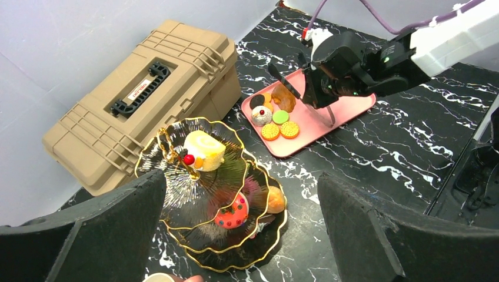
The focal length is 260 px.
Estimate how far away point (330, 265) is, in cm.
49.1
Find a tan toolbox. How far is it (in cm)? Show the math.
Pixel: (173, 82)
Edges: (77, 179), (226, 37)
Apparent span = sqrt((226 - 77)^2 + (179 - 37)^2) = 206 px
Physical span ≈ 42.4 cm
Distance = focal length * physical span / apparent span = 260 * 42.4 / 206 = 53.5 cm
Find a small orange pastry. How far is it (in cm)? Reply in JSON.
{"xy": [270, 128], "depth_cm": 66.1}
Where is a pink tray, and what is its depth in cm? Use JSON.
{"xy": [351, 106], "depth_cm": 65.4}
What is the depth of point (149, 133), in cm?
50.6
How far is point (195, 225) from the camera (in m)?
0.33
